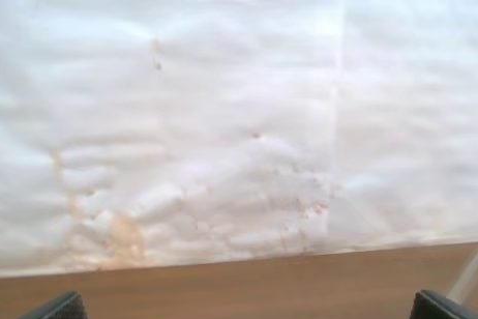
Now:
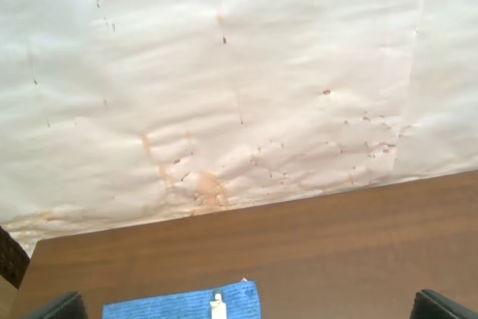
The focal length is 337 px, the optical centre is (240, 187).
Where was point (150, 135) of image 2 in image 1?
[64, 154]
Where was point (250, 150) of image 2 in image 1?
[175, 191]
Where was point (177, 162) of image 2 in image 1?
[91, 193]
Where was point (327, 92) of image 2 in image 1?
[257, 136]
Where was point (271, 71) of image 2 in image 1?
[202, 105]
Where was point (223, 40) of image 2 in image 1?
[157, 66]
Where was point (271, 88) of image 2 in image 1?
[201, 122]
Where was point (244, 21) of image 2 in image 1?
[178, 49]
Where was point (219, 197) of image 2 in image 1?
[135, 248]
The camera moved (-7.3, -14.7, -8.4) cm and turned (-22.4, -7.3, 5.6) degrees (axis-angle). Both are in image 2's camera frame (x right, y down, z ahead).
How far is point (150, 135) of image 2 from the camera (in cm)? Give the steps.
Match in image 1: (64, 154)
Lens distortion: small
Corrected for the turn = (64, 154) rotated by (22.4, 7.3, -5.6) degrees = (91, 32)
Parallax in y = 32 - 135 = -103 px
Pixels from centre = 32 - 187 = -155 px
Depth = (focal length × move down - pixels from centre × move ahead) / parallax = (337 × (-14.7) - (-155) × (-8.4)) / (-103) = (-4953.9 - 1302) / (-103) = -6255.9 / (-103) = 60.7 cm
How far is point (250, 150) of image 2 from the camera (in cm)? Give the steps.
Match in image 1: (175, 191)
Lens distortion: small
Corrected for the turn = (175, 191) rotated by (22.4, 7.3, -5.6) degrees = (210, 59)
Parallax in y = 59 - 150 = -91 px
Pixels from centre = 59 - 187 = -128 px
Depth = (focal length × move down - pixels from centre × move ahead) / parallax = (337 × (-14.7) - (-128) × (-8.4)) / (-91) = (-4953.9 - 1075.2) / (-91) = -6029.1 / (-91) = 66.3 cm
